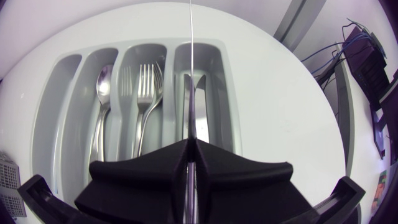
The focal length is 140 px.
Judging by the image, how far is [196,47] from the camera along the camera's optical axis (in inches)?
6.71

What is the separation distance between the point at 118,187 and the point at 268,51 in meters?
0.324

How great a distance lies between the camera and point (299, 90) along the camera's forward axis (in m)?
0.221

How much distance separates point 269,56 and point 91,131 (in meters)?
0.346

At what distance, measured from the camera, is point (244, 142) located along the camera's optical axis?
0.571ft

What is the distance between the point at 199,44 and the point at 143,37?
0.150 m

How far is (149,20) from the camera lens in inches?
11.06

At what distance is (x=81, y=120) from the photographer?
0.144 metres

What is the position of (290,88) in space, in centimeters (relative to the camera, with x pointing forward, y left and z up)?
(22.0, -18.4, 3.1)

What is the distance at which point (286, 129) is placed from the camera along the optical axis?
0.606 ft

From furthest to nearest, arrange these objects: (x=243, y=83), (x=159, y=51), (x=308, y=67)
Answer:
(x=308, y=67), (x=243, y=83), (x=159, y=51)

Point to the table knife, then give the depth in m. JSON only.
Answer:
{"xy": [191, 49], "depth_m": 0.169}

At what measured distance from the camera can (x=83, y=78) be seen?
0.480ft

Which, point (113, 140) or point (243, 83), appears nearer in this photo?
point (113, 140)

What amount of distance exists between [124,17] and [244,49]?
1.036ft

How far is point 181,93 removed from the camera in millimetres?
190

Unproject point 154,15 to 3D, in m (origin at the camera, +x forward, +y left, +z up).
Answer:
(0.292, 0.097, 0.223)

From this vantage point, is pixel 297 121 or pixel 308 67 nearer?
pixel 297 121
